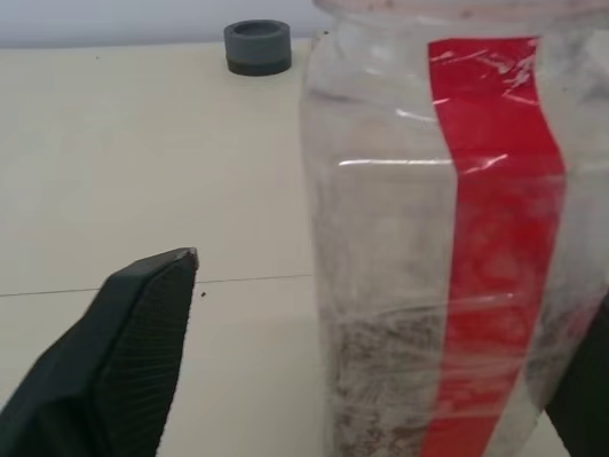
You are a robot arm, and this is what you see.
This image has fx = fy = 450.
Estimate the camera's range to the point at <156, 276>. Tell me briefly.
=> Looking through the camera, the point at <156, 276> is about 7.8 centimeters away.
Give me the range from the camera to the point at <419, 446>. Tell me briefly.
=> Seen from the camera, the point at <419, 446> lies at a depth of 7.9 centimeters.
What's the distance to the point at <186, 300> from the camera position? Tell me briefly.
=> The point at <186, 300> has a depth from the camera of 9.1 centimeters.
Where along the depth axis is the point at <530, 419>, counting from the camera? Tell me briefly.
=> Along the camera's viewing axis, the point at <530, 419> is 8.1 centimeters out.
